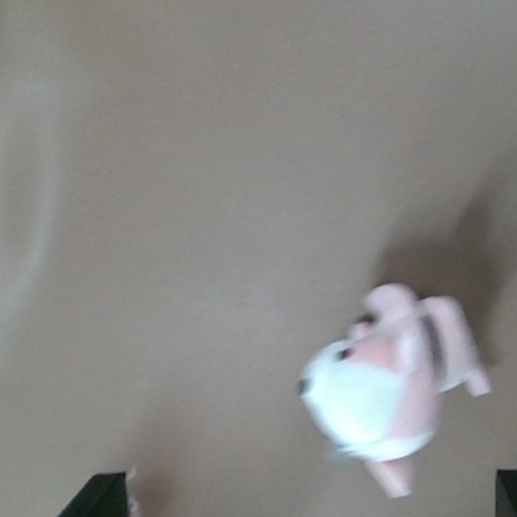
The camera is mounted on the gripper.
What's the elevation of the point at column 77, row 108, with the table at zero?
0.0 centimeters
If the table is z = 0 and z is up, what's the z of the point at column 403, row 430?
16.0 centimeters
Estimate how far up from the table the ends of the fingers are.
43.5 centimeters
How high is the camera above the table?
55.7 centimeters
